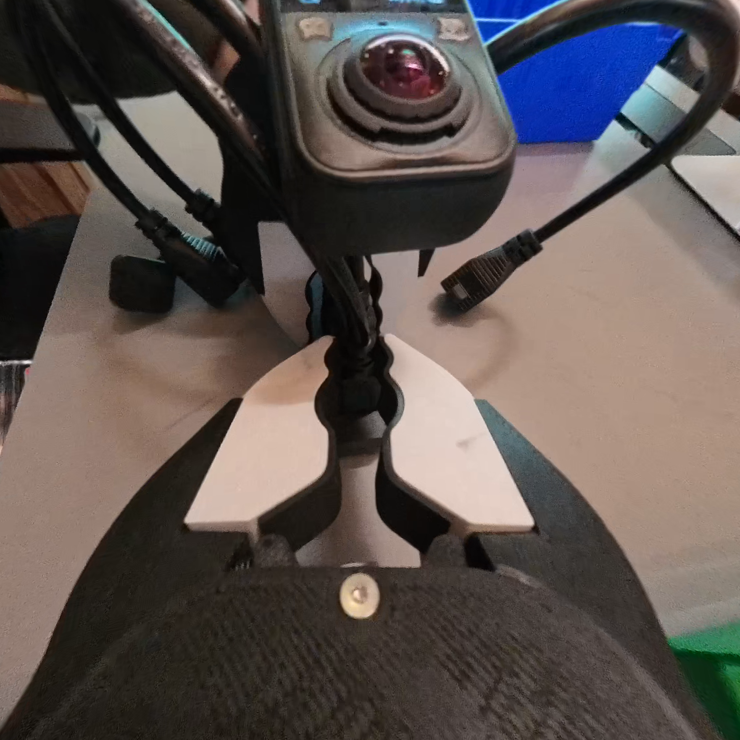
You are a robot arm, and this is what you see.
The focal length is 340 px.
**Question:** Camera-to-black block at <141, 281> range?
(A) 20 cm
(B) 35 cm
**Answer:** A

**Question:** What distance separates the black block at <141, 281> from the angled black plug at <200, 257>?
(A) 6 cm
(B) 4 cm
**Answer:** B

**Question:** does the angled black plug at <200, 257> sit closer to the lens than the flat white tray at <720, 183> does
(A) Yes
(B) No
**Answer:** A

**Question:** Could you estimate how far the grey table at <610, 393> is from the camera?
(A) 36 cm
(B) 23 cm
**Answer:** B

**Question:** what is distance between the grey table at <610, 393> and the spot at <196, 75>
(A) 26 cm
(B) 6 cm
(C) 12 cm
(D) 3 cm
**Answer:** A

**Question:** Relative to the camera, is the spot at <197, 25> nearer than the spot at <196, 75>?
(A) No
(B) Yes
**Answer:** A

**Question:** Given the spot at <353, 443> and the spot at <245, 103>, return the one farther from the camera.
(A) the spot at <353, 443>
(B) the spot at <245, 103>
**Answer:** A

